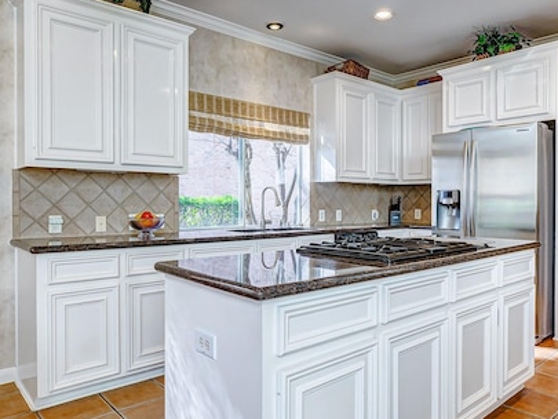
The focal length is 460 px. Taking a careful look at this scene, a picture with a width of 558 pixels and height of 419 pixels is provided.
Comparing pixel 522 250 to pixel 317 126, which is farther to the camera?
pixel 317 126

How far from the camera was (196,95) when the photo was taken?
378cm

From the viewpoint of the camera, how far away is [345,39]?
439 centimetres

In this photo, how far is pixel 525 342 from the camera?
2.57 m

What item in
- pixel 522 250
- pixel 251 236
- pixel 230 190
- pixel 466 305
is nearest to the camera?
pixel 466 305

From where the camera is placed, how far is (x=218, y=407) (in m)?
1.47

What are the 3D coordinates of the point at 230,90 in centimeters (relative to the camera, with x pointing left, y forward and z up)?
(41, 404, 104)

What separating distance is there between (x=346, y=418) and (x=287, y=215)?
314cm

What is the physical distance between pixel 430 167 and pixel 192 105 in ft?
8.62

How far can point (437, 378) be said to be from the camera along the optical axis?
1872 mm

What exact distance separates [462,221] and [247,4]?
2.56 meters

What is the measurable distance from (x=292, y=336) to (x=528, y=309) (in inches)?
73.0

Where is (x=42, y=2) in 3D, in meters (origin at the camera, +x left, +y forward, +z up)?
(1.36, 2.72, 1.19)

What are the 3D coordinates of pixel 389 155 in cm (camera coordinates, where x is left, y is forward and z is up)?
(-121, 495, 59)

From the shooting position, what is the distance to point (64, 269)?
2567 mm

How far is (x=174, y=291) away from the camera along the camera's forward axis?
170cm

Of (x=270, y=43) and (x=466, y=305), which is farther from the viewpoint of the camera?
(x=270, y=43)

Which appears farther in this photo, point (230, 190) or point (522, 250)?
point (230, 190)

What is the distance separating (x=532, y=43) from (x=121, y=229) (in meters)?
4.06

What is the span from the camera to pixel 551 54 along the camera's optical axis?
3585 mm

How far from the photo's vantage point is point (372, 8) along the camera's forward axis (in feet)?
12.2

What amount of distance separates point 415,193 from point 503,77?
5.96ft

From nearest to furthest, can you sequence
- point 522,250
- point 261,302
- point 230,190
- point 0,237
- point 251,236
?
point 261,302, point 522,250, point 0,237, point 251,236, point 230,190
